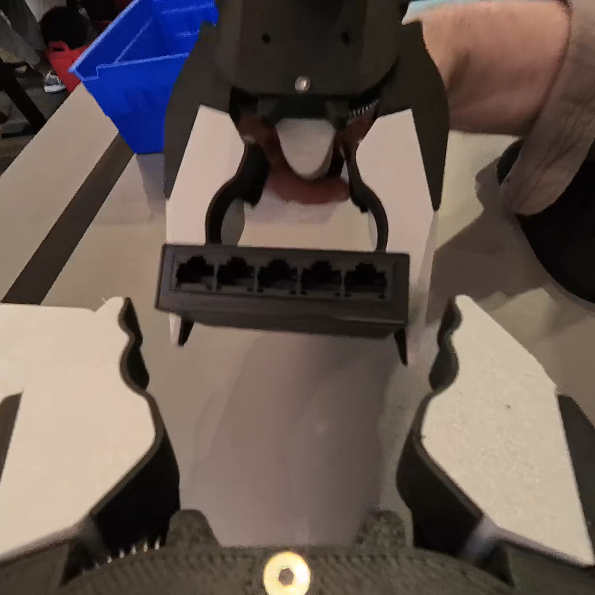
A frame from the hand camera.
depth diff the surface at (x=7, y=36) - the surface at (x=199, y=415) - 196 cm.
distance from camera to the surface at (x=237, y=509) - 21 cm.
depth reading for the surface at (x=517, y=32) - 21 cm.
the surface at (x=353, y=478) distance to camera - 21 cm.
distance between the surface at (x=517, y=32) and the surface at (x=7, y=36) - 302 cm.
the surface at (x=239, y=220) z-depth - 20 cm.
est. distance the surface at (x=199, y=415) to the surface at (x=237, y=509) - 7 cm.
